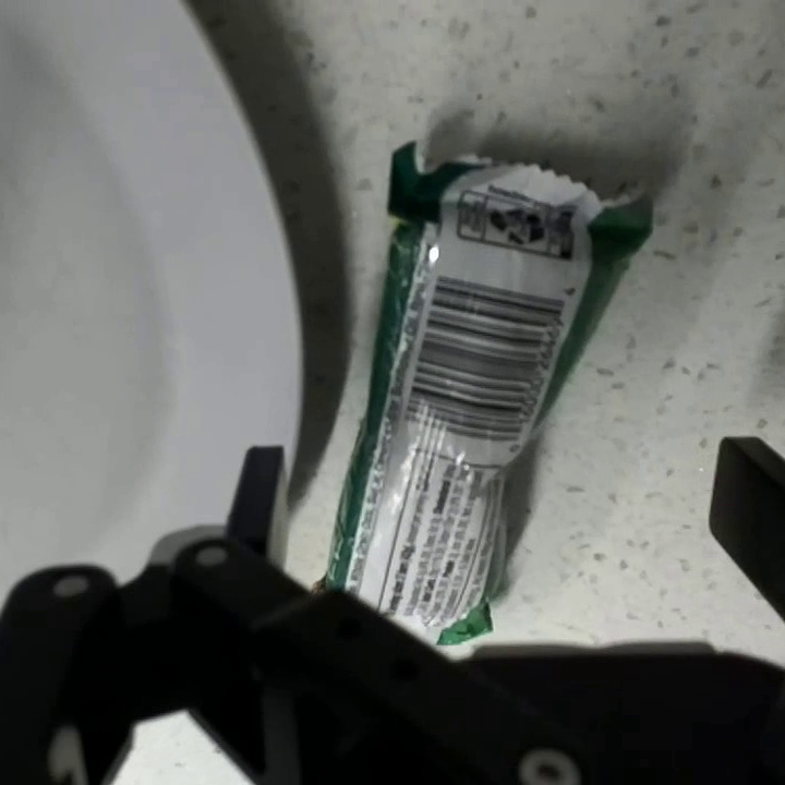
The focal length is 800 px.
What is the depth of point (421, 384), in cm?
16.1
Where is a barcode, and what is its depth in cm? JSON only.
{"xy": [491, 330], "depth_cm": 15.4}
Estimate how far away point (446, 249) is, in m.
0.15
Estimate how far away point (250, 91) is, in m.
0.16
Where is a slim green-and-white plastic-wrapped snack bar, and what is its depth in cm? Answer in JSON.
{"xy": [510, 254], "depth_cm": 14.9}
